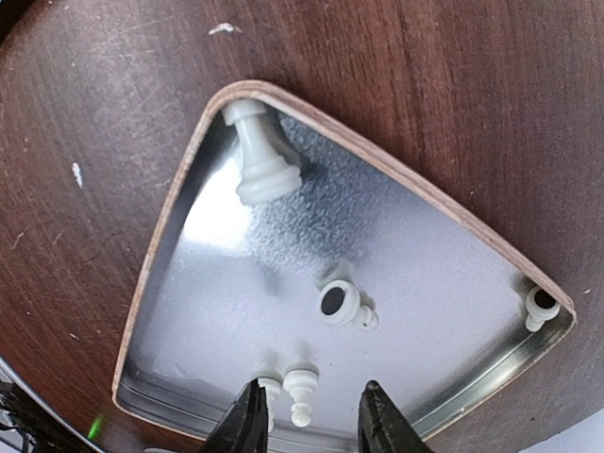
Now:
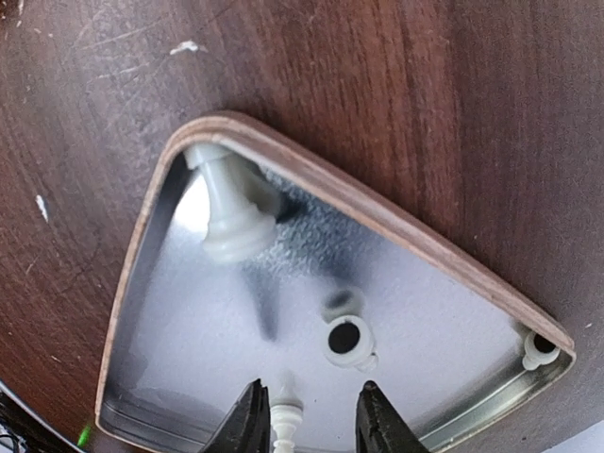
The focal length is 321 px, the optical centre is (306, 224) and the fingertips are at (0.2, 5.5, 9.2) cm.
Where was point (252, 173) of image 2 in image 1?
[276, 137]
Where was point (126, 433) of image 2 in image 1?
[142, 411]
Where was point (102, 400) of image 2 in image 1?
[120, 378]
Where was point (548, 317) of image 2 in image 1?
[546, 275]
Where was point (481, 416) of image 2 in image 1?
[489, 384]
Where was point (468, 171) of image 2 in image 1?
[460, 132]
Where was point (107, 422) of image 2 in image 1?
[123, 400]
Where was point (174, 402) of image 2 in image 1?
[188, 379]
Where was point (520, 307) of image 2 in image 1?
[518, 257]
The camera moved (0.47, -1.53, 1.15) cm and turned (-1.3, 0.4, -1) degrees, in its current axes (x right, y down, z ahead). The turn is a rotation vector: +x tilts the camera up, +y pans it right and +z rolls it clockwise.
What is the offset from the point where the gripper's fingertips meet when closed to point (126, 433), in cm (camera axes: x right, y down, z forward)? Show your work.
In image 1: (142, 411)
Lens distortion: too large to triangulate
Depth by eye ≈ 12.3 cm
Right of the camera ≈ -9.3 cm
Down from the camera ≈ 10.8 cm
From the fingertips = (right, down, depth) − fingertips = (-9.3, 10.8, 12.3) − (0.2, 5.5, 9.2) = (-9.5, 5.3, 3.1) cm
Is that point where the fingertips would close? no
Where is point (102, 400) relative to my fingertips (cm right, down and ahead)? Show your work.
In image 1: (120, 378)
Lens distortion: too large to triangulate
Depth by eye ≈ 10.9 cm
Right of the camera ≈ -9.2 cm
Down from the camera ≈ 8.0 cm
From the fingertips = (right, down, depth) − fingertips = (-9.2, 8.0, 10.9) − (0.2, 5.5, 9.2) = (-9.4, 2.5, 1.7) cm
Is that point where the fingertips would close? no
